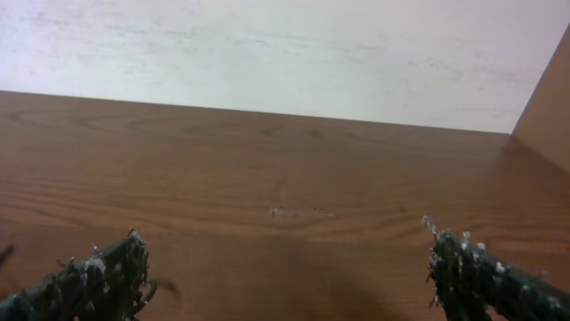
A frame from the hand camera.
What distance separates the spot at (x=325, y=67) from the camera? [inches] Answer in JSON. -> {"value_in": 22}
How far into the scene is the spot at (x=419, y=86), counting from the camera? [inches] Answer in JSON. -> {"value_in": 23}
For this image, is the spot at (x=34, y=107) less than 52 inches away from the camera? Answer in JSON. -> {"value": true}
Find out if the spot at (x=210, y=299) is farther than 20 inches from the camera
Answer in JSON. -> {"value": false}
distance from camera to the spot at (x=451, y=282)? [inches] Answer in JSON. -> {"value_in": 3}
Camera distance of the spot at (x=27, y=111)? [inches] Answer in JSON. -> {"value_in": 20}
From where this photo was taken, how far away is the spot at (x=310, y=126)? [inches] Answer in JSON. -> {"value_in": 23}
